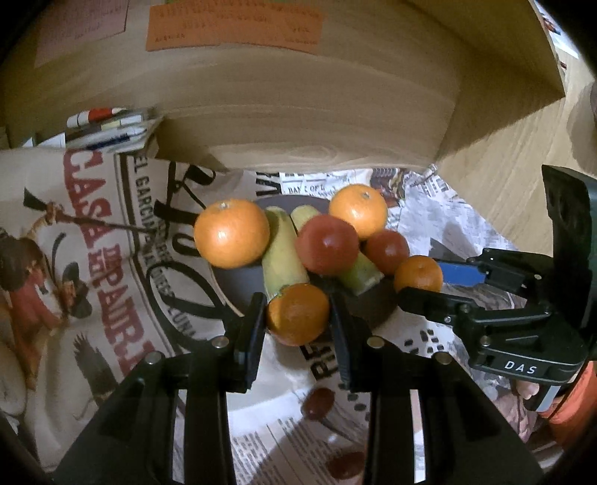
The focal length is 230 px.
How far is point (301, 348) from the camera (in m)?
0.166
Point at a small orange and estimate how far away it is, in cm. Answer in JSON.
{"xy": [297, 315], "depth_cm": 9.8}
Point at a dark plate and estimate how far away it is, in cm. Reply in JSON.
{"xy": [239, 283], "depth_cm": 18.3}
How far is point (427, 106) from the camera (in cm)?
30.7
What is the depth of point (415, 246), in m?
0.277
